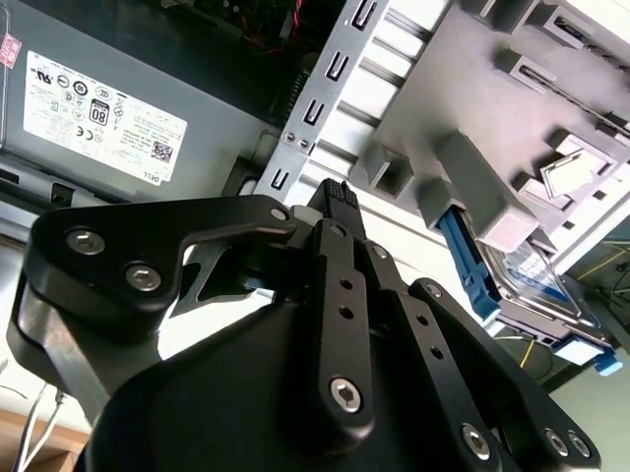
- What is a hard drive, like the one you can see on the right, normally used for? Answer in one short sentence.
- It is used for storing computer data.
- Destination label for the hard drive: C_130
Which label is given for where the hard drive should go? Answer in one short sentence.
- The hard drive should go to C_130.
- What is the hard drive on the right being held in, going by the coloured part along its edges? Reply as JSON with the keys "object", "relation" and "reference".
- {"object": "hard drive", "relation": "in", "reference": "blue bracket"}
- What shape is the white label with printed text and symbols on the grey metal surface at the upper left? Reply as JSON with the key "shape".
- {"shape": "rectangle"}
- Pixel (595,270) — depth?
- 1426 millimeters.
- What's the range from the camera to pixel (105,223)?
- 80 millimeters.
